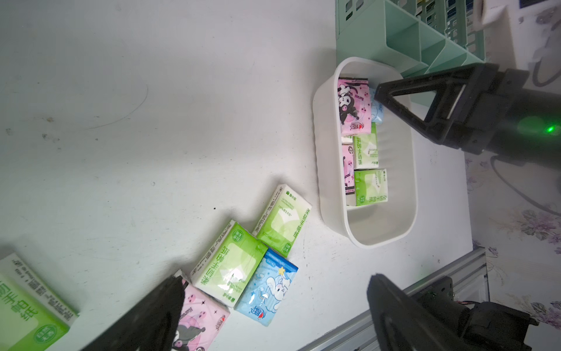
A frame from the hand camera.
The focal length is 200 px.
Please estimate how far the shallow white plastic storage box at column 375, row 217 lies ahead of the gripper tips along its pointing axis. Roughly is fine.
22 cm
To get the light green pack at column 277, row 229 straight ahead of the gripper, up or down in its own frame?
down
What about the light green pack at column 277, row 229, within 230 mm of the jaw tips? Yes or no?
yes
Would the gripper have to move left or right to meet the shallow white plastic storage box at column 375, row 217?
right
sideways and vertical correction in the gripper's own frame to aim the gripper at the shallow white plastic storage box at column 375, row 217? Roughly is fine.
right 18 cm and down 14 cm
